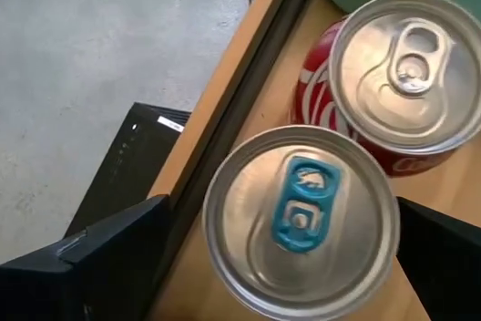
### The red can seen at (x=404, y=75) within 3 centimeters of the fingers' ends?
No.

